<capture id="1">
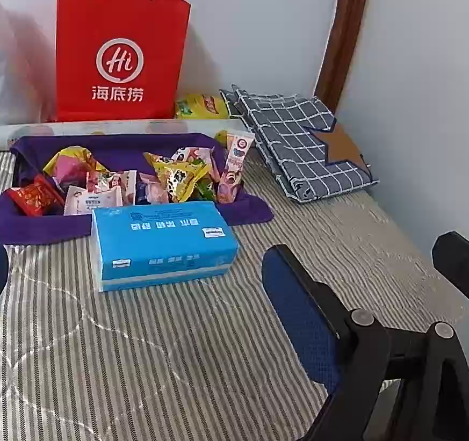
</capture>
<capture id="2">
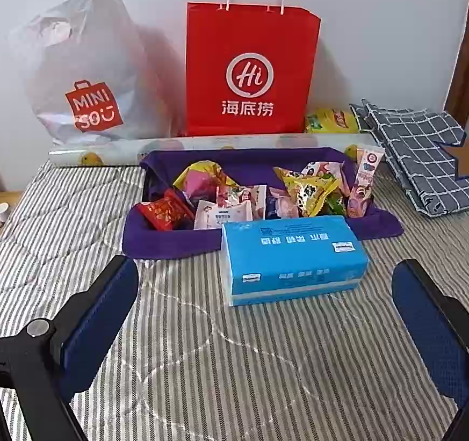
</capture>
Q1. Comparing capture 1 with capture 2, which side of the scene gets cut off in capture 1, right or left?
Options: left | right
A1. left

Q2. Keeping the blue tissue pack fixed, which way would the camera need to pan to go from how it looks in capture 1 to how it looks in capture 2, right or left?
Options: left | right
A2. left

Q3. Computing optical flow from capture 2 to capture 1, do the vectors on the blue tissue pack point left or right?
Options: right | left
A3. left

